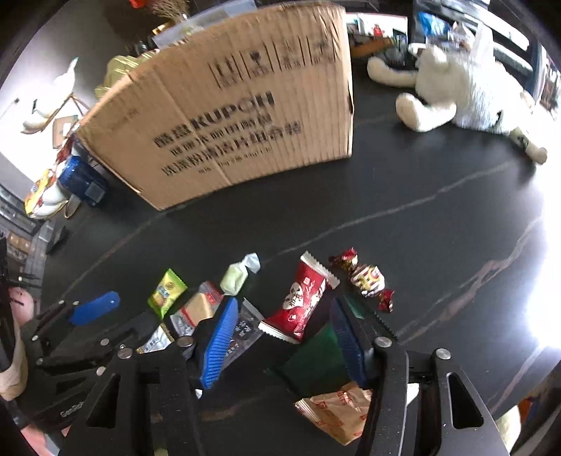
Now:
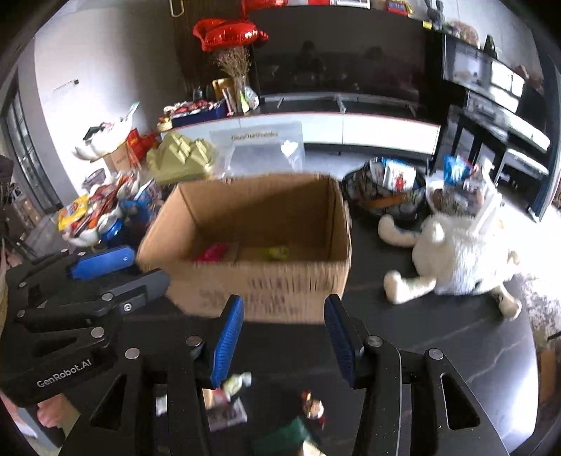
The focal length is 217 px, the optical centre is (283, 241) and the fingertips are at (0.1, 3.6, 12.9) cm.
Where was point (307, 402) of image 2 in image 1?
[354, 267]
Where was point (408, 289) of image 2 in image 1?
[428, 111]
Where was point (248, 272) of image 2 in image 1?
[206, 49]
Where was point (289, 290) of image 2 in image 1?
[275, 69]
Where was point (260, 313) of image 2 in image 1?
[247, 154]
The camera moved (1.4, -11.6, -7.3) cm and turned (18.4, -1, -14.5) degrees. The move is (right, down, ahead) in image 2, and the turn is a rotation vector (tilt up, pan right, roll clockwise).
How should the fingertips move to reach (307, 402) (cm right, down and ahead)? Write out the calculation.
Same point in image 1: (354, 267)
Lens distortion: too large to triangulate
Depth ≈ 20.9 cm
Right of the camera ≈ 2.8 cm
Down from the camera ≈ 19.6 cm
Offset = (right, down, depth) - fingertips = (2.8, 19.6, 20.9) - (0.1, 3.6, 12.9) = (2.7, 16.0, 8.0) cm
Between the fingers? no
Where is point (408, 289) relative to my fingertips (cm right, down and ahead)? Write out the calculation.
Same point in image 1: (428, 111)
Lens distortion: too large to triangulate
Depth ≈ 28.2 cm
Right of the camera ≈ 18.8 cm
Down from the camera ≈ 7.3 cm
Offset = (right, down, depth) - fingertips = (18.8, 7.3, 28.2) - (0.1, 3.6, 12.9) = (18.7, 3.7, 15.3) cm
Between the fingers? no
